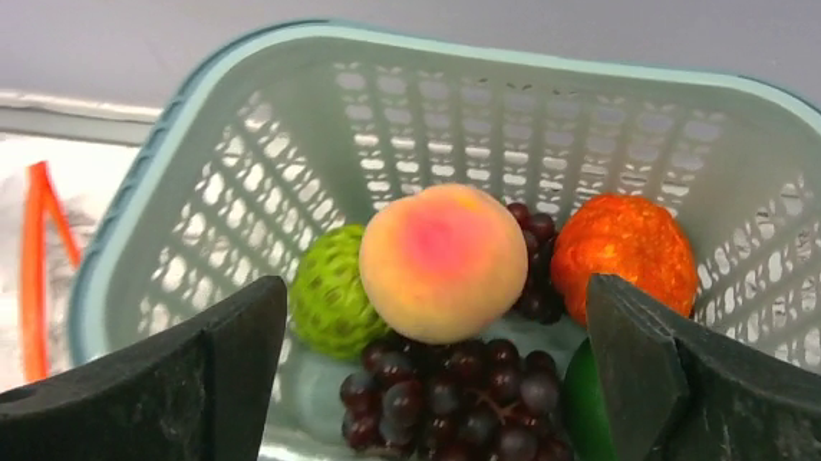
Operator: Does a 10 cm opening suffice to grasp the peach at pixel (445, 262) across its width?
(A) Yes
(B) No
Robot: (A)
Operator: How far is the peach at pixel (445, 262) from where the picture was taken?
(A) 26.0 cm
(B) 50.7 cm
Robot: (A)
